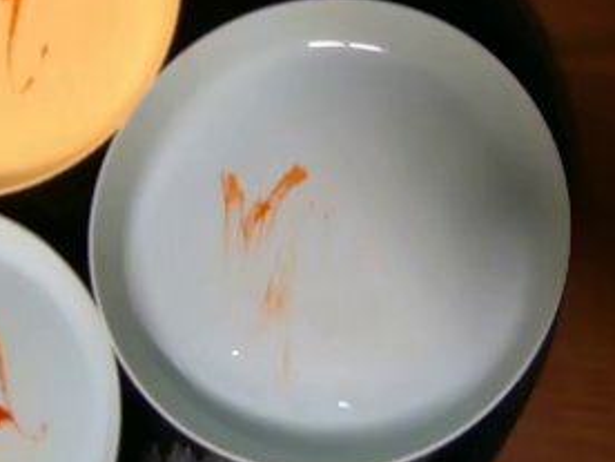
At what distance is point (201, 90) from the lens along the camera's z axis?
0.303 m

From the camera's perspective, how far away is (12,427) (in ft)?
0.956

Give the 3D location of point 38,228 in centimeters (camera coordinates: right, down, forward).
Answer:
(-11.4, -0.1, 31.2)

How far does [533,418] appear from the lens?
0.278 meters

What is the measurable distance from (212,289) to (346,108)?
0.093m

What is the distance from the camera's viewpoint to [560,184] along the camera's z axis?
0.266 m

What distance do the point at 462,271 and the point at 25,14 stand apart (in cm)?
21.8

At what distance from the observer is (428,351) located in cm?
27.9

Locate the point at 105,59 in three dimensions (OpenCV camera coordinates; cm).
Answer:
(-8.6, -7.4, 31.5)

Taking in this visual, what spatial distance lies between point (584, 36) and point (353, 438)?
7.66 inches

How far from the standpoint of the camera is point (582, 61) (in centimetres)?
30.5

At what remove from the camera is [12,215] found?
12.37 inches

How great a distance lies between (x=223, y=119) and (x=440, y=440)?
15.5cm

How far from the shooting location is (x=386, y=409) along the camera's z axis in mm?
277

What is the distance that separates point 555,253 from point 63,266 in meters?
0.189

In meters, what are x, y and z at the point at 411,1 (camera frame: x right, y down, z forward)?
(0.045, -0.099, 0.313)

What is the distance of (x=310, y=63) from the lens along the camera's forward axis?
0.305m

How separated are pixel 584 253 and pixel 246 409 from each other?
149mm
